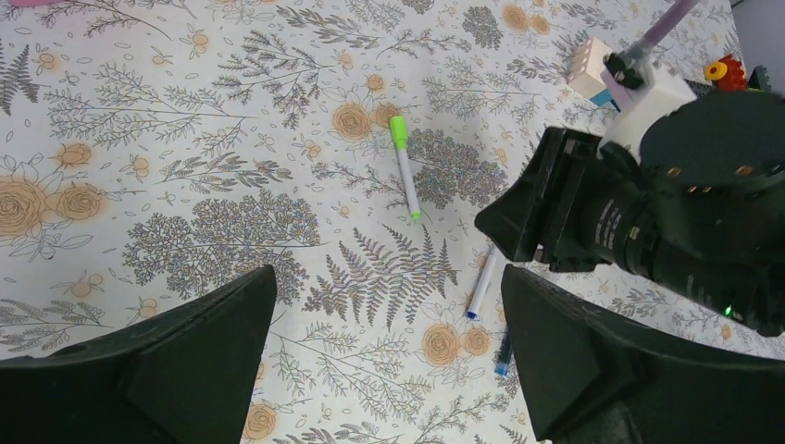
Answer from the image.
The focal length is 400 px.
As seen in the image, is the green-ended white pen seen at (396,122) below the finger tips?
no
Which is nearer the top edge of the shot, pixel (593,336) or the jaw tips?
the jaw tips
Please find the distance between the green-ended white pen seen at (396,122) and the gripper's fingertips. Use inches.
11.3in
